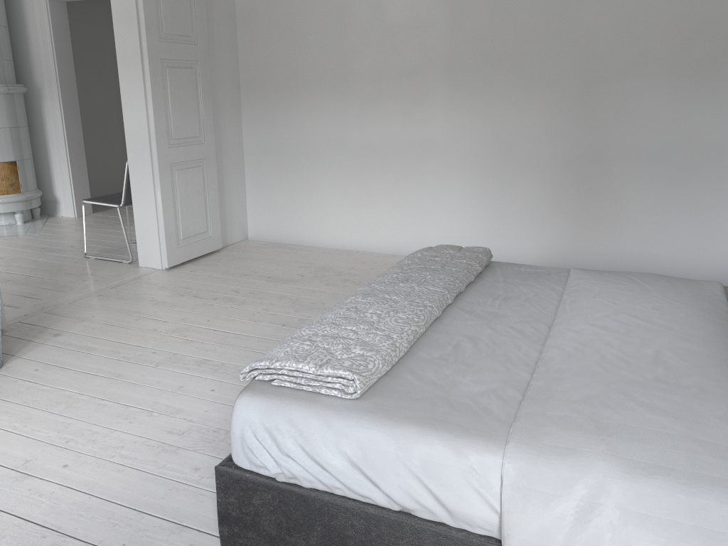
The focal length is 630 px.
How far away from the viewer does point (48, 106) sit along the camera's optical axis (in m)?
6.37

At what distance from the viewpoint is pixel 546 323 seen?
80.7 inches

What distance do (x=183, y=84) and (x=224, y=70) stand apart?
2.02 feet

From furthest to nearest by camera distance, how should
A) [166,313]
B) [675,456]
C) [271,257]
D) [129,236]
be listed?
[129,236] > [271,257] > [166,313] > [675,456]

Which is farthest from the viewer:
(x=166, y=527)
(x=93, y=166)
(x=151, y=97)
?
(x=93, y=166)

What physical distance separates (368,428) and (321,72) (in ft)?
13.2

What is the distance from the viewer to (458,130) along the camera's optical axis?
466cm

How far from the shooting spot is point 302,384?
64.2 inches

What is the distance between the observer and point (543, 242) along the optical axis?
15.1 feet

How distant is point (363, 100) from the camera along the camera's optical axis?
4899mm

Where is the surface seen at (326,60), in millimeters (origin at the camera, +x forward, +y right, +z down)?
(4940, -292, -1646)

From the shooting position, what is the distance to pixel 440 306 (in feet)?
6.78

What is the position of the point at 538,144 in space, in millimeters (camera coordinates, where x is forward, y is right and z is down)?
(4458, 1234, -892)

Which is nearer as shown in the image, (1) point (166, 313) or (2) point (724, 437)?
(2) point (724, 437)

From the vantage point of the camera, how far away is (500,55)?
441 centimetres

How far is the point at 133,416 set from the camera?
101 inches

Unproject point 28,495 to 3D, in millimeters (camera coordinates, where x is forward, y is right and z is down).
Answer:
(2075, -1103, 738)

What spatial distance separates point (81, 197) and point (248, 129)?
95.0 inches

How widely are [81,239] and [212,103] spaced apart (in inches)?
73.3

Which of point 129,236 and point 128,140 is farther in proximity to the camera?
point 129,236

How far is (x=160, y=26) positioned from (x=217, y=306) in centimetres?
200

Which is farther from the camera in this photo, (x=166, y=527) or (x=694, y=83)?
(x=694, y=83)

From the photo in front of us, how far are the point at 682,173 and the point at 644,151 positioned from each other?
0.28 metres
